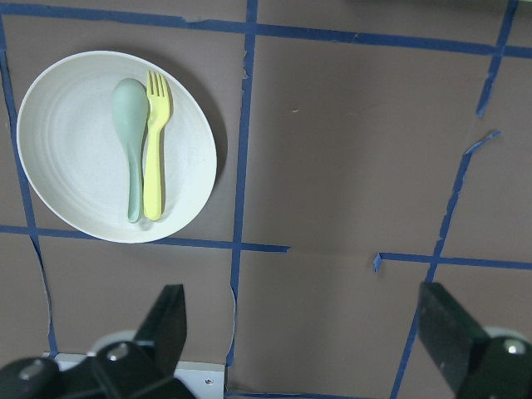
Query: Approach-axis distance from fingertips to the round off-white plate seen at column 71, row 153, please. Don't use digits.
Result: Twenty-six centimetres
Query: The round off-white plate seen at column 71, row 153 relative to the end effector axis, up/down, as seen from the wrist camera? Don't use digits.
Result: Three centimetres up
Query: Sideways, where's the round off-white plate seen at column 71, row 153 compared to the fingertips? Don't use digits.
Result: Twenty-three centimetres to the left
